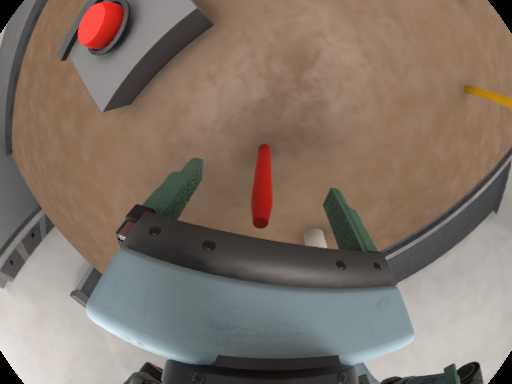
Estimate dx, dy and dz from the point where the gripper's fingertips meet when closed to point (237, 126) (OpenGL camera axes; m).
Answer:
(-0.032, 0.074, -0.063)

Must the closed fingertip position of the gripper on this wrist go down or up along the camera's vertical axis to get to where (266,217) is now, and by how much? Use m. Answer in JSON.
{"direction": "down", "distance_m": 0.023}

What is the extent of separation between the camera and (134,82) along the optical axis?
0.499ft

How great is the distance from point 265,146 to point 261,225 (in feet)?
0.427

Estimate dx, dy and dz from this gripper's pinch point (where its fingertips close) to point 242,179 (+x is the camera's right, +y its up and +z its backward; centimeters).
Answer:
(-2.8, 1.0, -10.3)

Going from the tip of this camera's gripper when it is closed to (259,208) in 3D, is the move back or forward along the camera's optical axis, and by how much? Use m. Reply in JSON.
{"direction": "back", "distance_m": 0.038}

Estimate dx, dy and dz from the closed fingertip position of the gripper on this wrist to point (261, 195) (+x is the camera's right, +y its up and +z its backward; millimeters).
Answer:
(-6, -10, 28)

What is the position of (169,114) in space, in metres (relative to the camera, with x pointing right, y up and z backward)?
(-0.115, 0.103, -0.208)

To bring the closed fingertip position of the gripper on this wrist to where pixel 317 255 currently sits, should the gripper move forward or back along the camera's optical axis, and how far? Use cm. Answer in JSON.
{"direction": "back", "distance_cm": 8.8}

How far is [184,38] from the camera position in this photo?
0.452ft

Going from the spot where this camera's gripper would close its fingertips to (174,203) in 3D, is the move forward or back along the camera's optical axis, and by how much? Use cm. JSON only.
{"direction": "back", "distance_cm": 5.4}

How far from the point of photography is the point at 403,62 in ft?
0.464

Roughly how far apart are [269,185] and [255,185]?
11mm

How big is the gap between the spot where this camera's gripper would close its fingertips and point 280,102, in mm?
110

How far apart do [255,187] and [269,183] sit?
1.3 cm

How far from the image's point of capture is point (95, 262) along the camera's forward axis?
0.488m

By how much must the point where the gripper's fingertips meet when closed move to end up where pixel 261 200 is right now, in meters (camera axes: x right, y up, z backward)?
(-0.006, -0.013, 0.032)

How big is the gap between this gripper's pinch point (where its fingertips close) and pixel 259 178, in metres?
0.010

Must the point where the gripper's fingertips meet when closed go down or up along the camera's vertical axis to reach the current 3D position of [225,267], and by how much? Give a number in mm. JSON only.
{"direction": "down", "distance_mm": 31}

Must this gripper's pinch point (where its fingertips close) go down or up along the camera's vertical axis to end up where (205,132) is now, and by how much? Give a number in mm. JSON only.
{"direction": "up", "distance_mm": 70}
